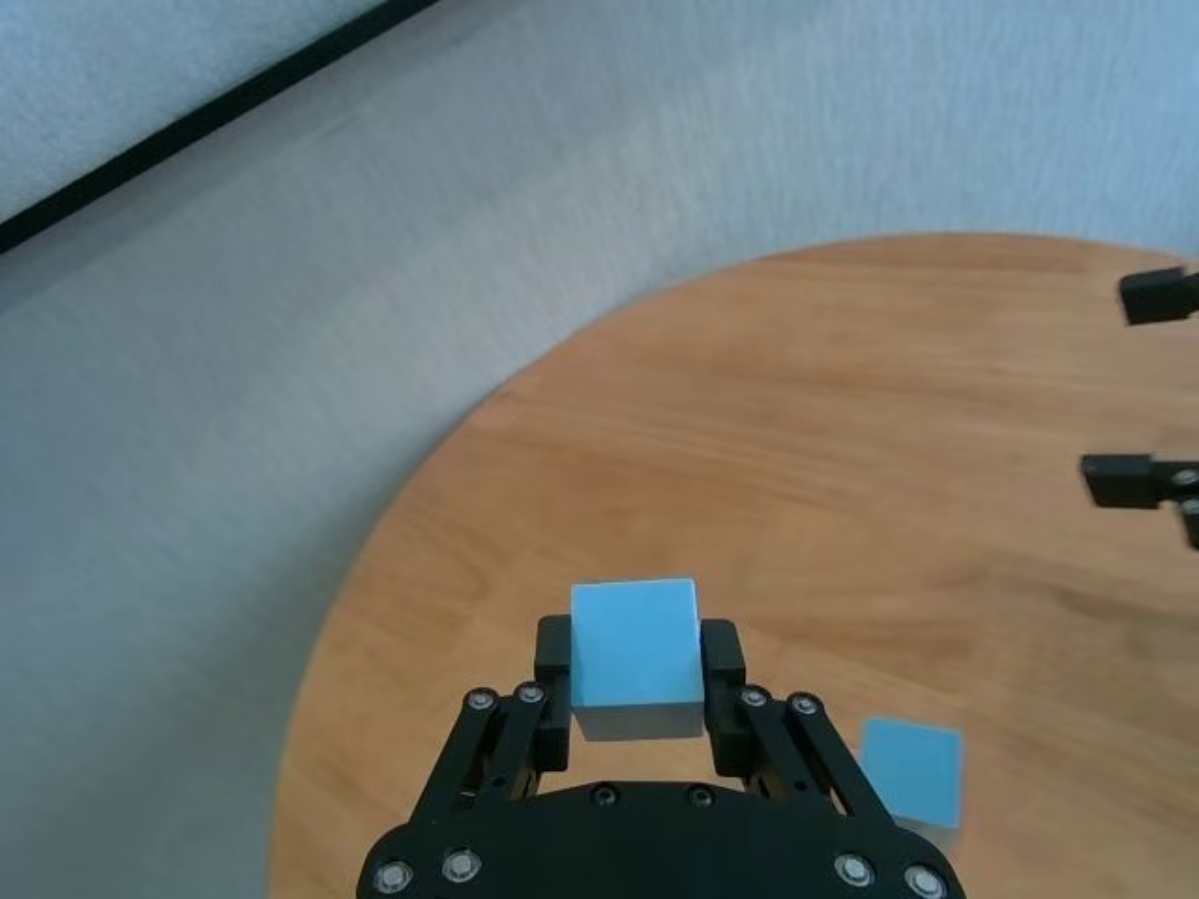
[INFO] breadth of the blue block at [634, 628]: 3 cm
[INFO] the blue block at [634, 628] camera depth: 16 cm
